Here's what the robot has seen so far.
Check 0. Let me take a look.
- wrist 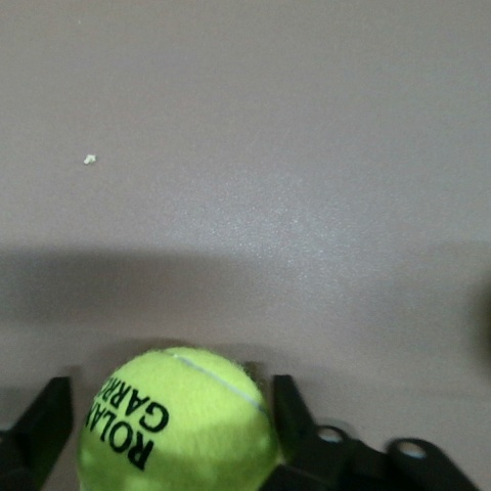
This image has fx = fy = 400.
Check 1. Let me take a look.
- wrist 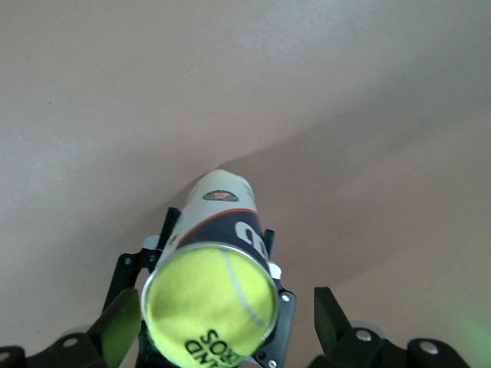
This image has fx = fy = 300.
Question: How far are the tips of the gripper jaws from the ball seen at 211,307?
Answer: 0.7 inches.

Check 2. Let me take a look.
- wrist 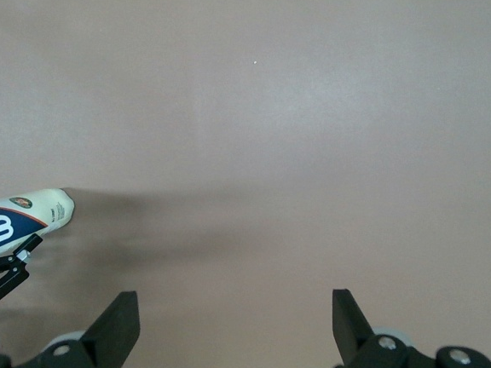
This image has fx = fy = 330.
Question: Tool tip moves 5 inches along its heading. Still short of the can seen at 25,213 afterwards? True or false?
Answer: True.

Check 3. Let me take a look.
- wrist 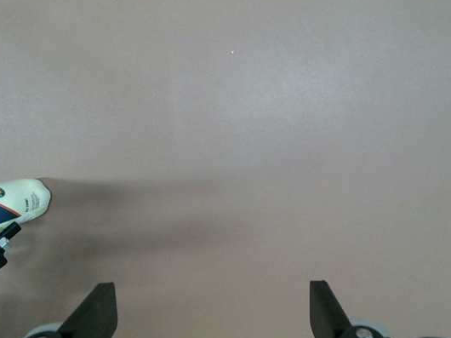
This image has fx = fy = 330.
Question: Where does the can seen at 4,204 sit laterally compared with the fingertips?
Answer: 12.5 inches left.

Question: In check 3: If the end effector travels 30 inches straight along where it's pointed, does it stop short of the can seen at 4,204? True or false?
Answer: False.

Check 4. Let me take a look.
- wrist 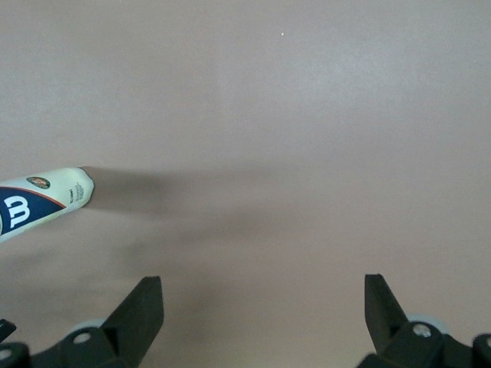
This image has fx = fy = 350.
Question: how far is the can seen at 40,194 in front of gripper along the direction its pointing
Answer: 11.8 inches.

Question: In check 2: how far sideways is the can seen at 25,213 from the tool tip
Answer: 12.5 inches left.

